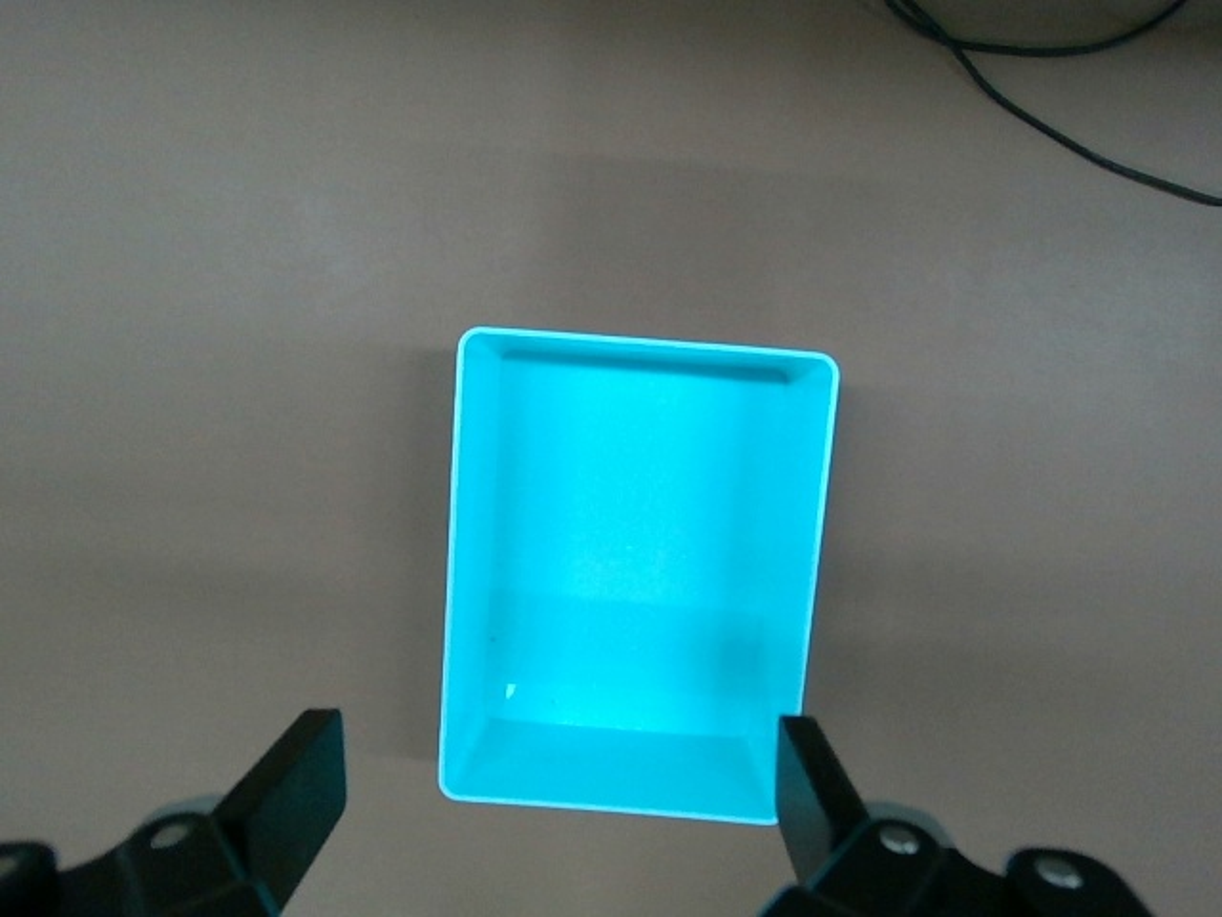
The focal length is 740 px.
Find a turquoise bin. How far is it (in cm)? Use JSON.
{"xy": [638, 488], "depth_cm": 57.9}
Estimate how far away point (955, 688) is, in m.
0.592
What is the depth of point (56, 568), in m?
0.600
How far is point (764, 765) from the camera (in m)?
0.551
